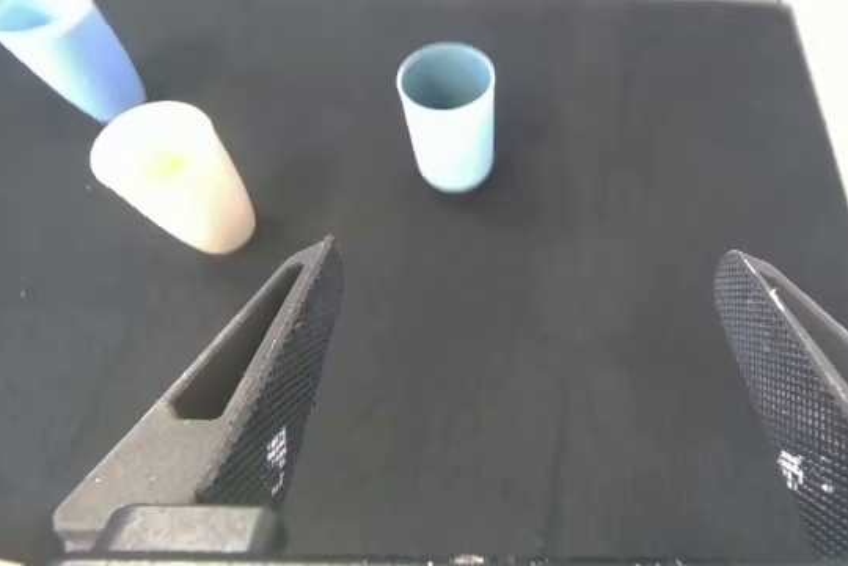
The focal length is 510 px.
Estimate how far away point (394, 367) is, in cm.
37.3
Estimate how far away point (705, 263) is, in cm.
41.6
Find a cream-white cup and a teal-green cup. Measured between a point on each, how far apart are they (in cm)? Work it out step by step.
Cream-white cup: at (175, 173), depth: about 36.2 cm
Teal-green cup: at (448, 117), depth: about 35.8 cm
Gap across the image: about 20.0 cm
Depth gap = 36.2 - 35.8 = 0.4 cm
Total distance = sqrt(gap across the image^2 + depth gap^2) = sqrt(20.0^2 + 0.4^2) = 20.0 cm
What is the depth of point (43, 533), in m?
0.317
